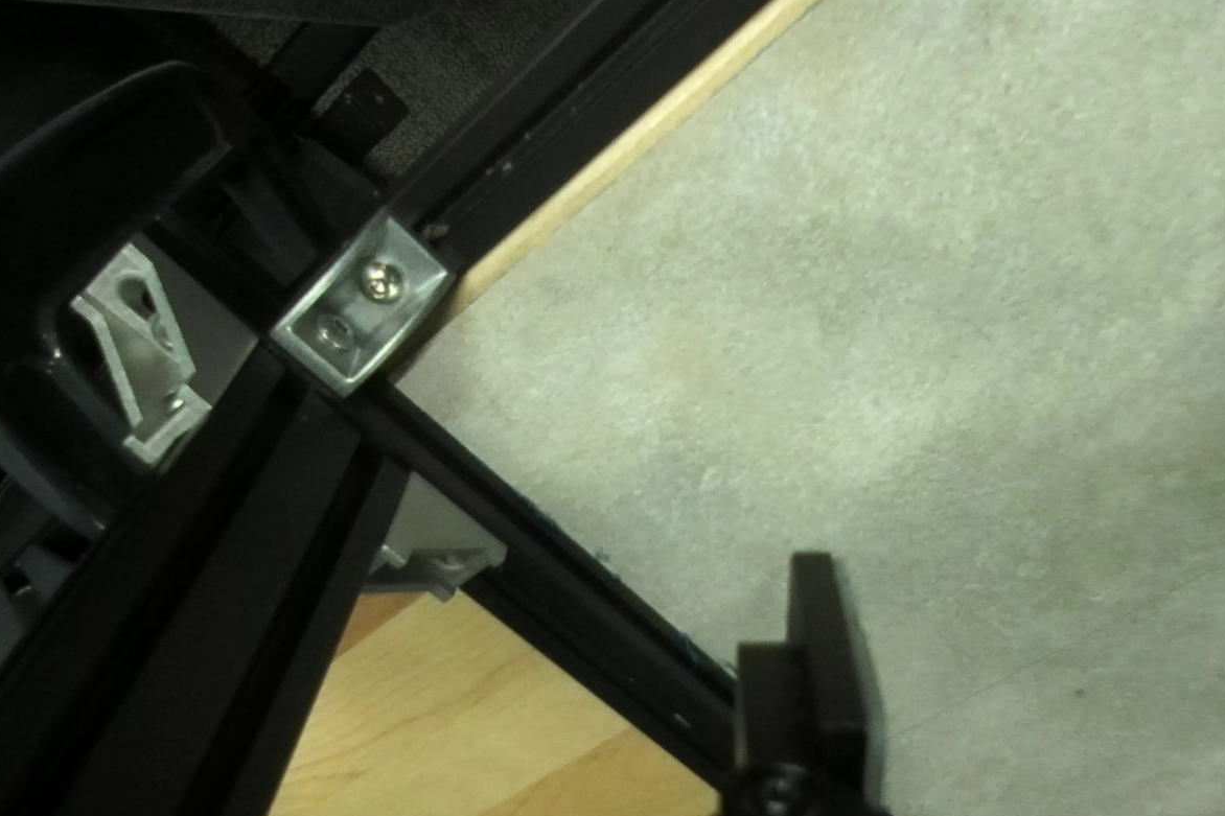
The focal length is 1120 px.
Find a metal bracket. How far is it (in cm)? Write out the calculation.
Pixel: (371, 299)
Edges: (307, 366), (422, 243)
Size in pixels = sqrt((422 - 307)^2 + (366 - 243)^2) = 168 px
True size ≈ 3.4 cm
Distance = focal length * true size / size in pixels = 1120 * 3.4 / 168 = 22.7 cm
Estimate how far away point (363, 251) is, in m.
0.226
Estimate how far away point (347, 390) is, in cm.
22.9
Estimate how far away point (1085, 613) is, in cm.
29.1
